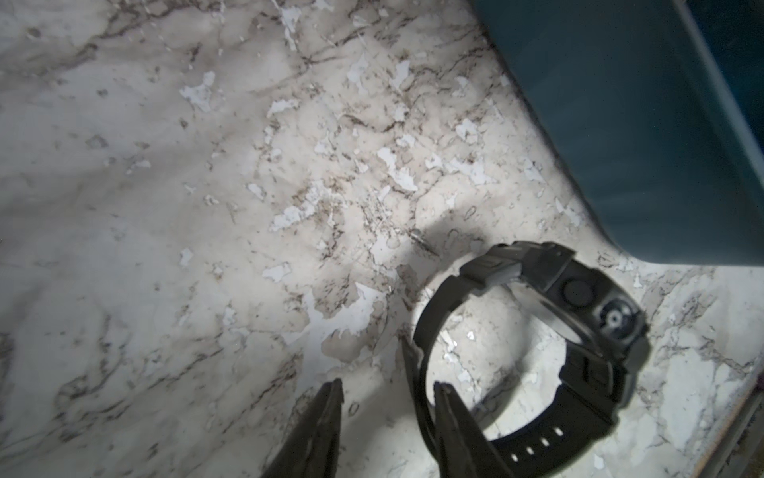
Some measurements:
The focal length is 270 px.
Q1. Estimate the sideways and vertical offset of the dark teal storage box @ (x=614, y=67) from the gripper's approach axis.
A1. Right 8.5 centimetres, then up 9.8 centimetres

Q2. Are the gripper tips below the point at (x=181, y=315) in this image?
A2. Yes

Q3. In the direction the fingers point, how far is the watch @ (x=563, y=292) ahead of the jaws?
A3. 0.8 centimetres

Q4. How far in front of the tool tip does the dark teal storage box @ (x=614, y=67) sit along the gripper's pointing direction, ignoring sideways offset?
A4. 5.4 centimetres

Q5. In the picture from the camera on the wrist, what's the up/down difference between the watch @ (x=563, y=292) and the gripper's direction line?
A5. Up 3.5 centimetres

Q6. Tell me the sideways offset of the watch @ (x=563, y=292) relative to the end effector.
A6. Right 5.8 centimetres

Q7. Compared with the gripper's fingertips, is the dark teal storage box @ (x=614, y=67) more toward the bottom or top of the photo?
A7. Top

